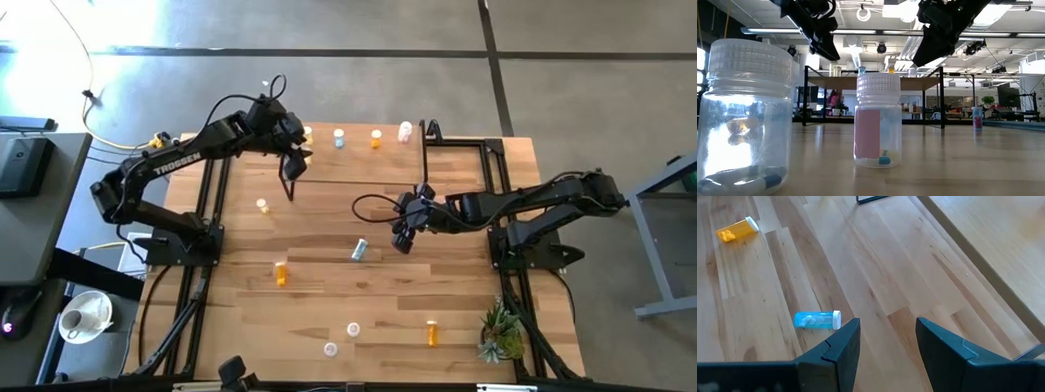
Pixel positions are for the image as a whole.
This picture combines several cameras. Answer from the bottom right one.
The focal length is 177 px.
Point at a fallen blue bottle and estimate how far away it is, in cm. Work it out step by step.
Location: (818, 319)
Edges: (793, 319), (840, 319)
Span in pixels = 840 - 793 = 47 px
Actual span: about 6.7 cm
Distance from the camera = focal length * actual span / span in pixels = 177 * 6.7 / 47 = 25.2 cm
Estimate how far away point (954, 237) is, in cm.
16.6
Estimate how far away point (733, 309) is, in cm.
26.7
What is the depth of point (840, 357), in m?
0.06
